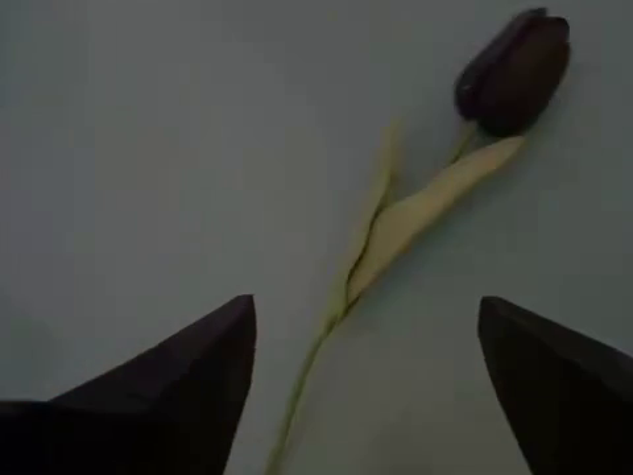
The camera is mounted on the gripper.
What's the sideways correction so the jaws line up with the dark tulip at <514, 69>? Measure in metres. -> 0.056 metres to the right
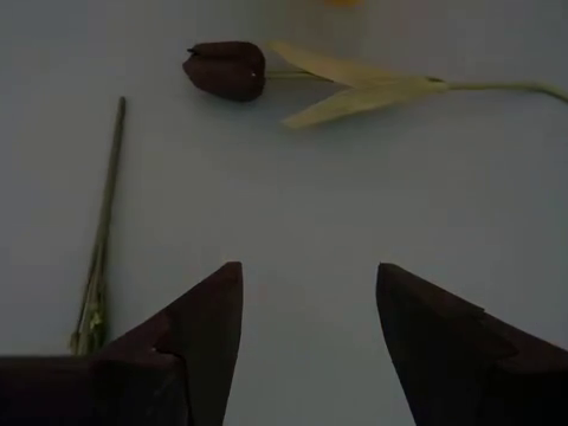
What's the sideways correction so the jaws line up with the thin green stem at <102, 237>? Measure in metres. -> 0.109 metres to the left
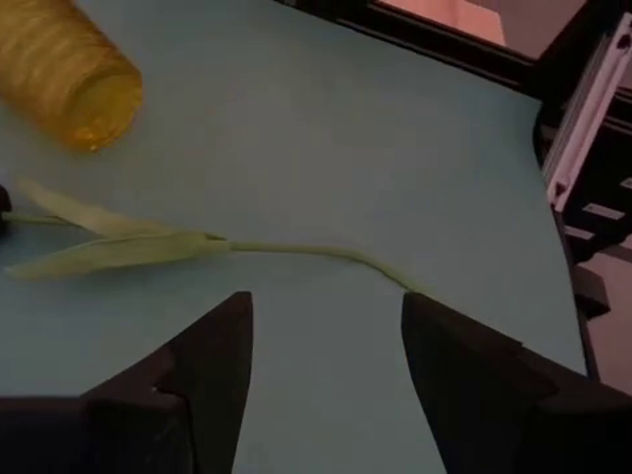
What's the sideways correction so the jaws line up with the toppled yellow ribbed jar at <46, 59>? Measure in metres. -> 0.138 metres to the left
